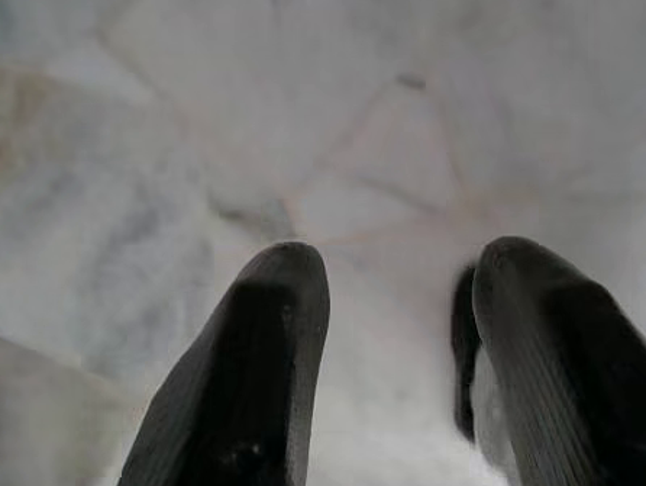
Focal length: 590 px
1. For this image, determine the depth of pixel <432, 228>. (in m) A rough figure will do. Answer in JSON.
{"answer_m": 0.68}
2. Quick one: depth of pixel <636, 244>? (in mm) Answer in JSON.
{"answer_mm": 644}
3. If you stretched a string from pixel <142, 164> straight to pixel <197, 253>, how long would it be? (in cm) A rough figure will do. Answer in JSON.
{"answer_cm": 13}
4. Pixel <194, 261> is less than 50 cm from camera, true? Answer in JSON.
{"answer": false}
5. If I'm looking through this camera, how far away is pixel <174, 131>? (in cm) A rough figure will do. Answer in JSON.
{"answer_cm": 74}
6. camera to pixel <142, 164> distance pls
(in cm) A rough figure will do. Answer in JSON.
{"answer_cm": 74}
